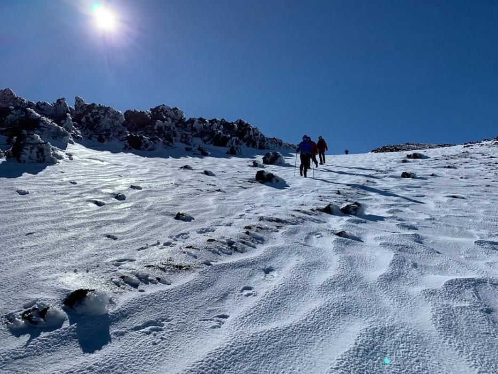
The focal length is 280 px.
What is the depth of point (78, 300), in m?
2.06
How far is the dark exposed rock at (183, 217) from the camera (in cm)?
443.8
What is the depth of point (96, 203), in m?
5.02
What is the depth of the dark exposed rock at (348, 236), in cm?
358.0
